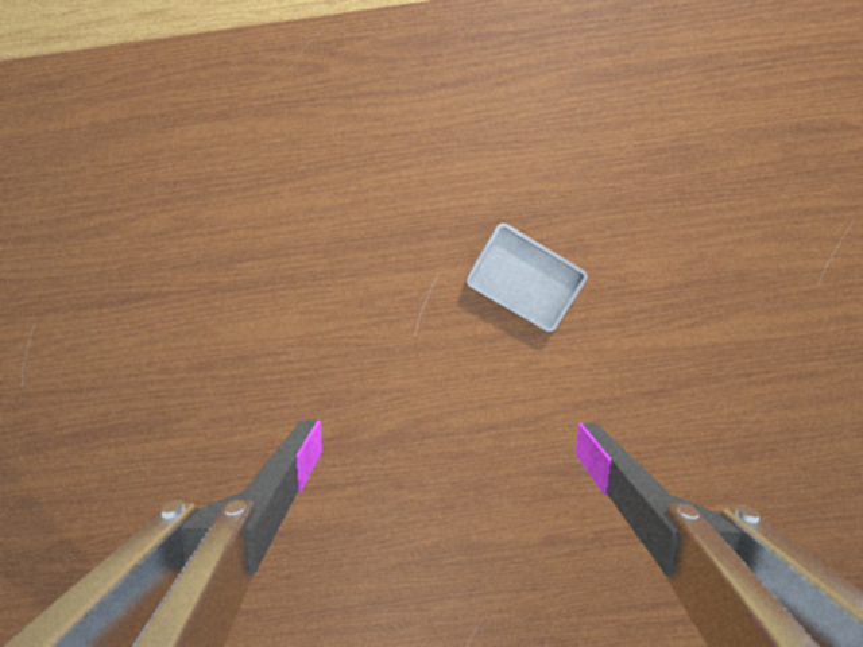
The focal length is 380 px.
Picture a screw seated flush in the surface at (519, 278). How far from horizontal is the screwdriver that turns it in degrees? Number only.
90
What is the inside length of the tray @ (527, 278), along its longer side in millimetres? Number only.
69
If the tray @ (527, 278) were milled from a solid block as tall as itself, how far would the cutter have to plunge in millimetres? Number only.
8
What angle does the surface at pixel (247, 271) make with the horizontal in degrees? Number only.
0
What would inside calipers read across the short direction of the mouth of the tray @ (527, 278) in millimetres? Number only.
44
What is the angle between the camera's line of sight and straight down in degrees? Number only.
10
